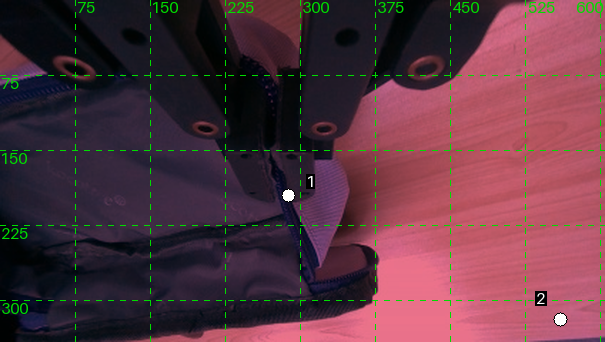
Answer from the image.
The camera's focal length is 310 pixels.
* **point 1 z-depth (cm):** 11.2
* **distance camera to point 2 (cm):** 24.8
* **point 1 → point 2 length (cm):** 27.6
